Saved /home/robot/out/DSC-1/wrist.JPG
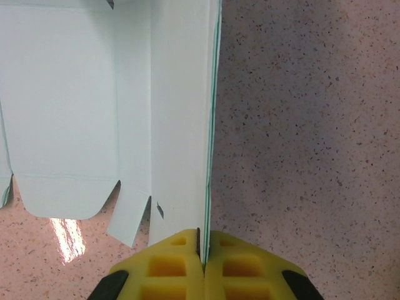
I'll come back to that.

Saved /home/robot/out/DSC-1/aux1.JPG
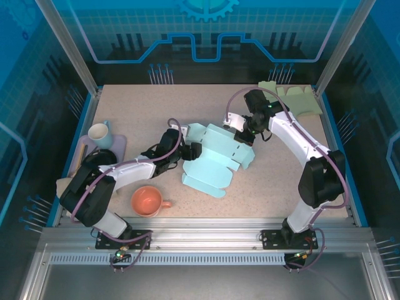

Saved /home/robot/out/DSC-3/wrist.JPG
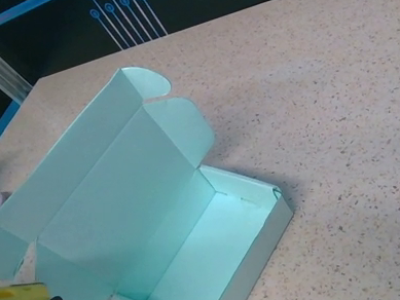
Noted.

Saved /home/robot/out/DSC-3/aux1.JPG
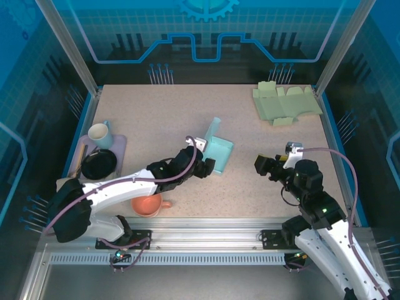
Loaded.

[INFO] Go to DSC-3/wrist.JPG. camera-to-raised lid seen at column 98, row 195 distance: 32.7 cm
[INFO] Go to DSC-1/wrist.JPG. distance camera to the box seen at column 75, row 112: 21.5 cm
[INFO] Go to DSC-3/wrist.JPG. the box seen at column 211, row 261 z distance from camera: 38.7 cm
